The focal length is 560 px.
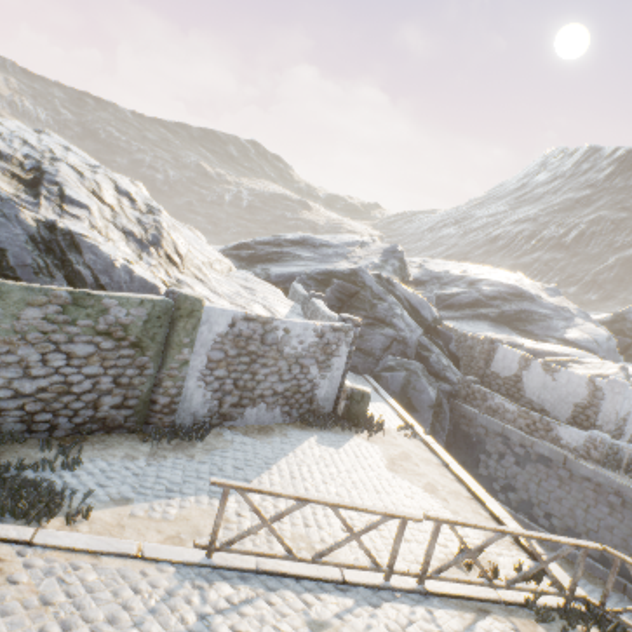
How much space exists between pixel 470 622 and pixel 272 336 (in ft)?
26.7

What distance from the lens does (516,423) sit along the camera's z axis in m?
22.9

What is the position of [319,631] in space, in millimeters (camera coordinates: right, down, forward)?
(65, 4241, 7609)

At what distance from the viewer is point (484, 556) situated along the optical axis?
35.8 feet

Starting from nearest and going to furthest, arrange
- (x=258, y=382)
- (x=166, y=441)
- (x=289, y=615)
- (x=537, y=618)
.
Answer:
1. (x=289, y=615)
2. (x=537, y=618)
3. (x=166, y=441)
4. (x=258, y=382)

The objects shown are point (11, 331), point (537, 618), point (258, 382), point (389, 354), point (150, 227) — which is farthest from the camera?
point (389, 354)

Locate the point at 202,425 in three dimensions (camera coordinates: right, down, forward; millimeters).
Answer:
(-2697, 2643, 13667)

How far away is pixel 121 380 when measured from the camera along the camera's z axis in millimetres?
11989

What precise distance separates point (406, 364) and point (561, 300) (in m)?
20.4

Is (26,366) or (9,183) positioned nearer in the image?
(26,366)

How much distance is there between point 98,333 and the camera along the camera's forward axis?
1137 centimetres

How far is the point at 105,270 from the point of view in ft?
44.9

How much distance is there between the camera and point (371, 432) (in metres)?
17.1

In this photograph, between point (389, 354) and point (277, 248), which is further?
point (277, 248)

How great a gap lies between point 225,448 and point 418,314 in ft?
54.6

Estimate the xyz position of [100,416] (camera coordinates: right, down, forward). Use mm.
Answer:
(-4461, 2098, 11902)

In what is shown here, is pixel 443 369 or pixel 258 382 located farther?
pixel 443 369

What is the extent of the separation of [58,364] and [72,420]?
127 centimetres

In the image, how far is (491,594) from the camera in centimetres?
948

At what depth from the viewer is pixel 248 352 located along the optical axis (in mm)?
14206

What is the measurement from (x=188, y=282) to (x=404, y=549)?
12.5m

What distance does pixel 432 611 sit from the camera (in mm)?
8673

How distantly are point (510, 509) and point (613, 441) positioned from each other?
187 inches
